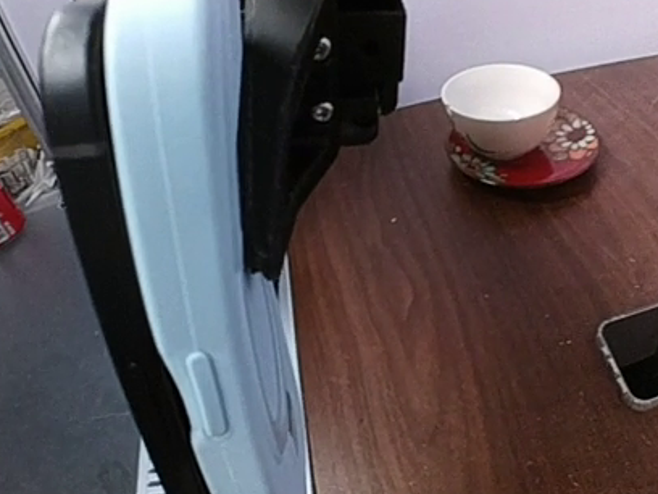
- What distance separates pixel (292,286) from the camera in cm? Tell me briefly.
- 47.2 centimetres or so.
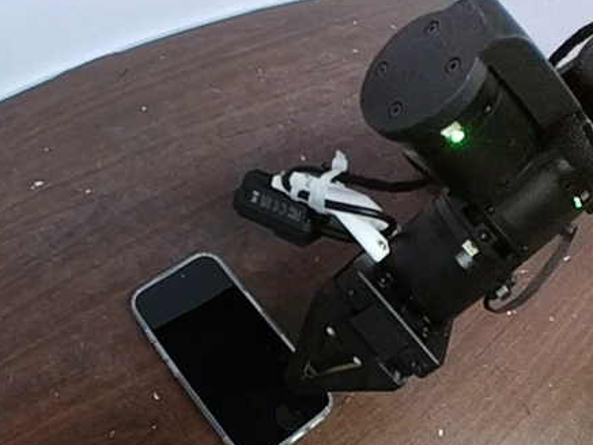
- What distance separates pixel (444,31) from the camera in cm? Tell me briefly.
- 15.6 centimetres or so.
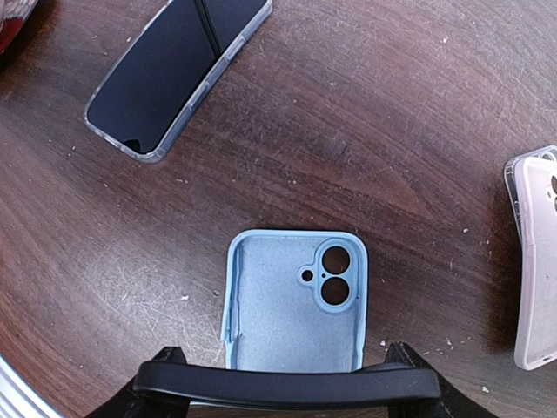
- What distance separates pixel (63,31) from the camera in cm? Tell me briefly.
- 18.7 centimetres or so.
